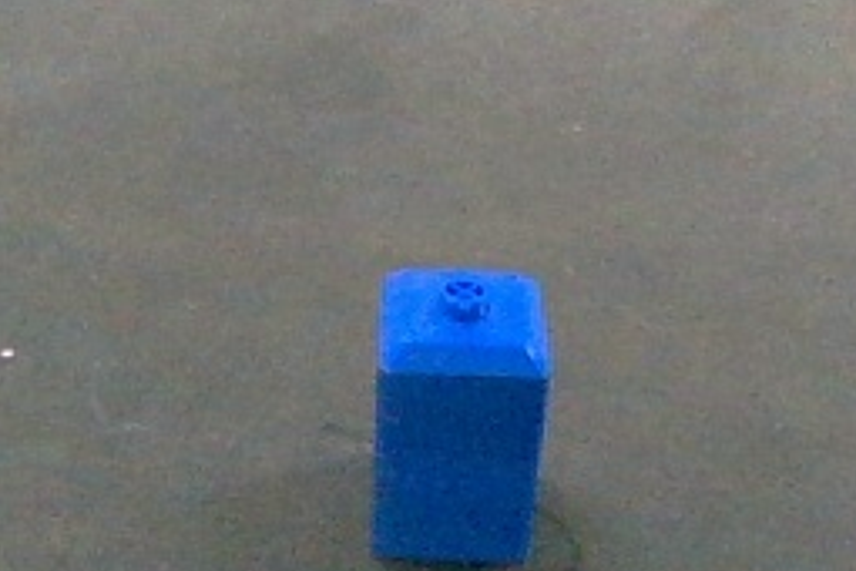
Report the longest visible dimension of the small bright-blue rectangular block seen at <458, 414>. It's about 3.3 inches long.
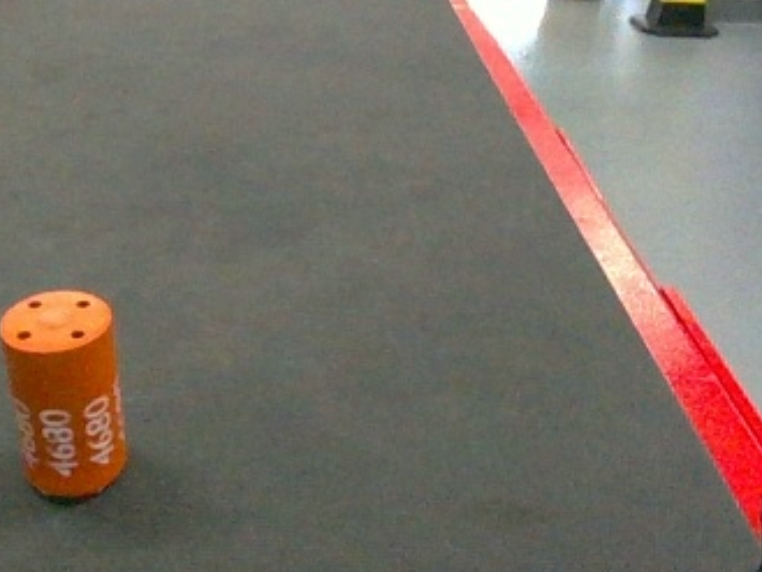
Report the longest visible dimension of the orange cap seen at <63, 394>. It's about 3.5 inches long.
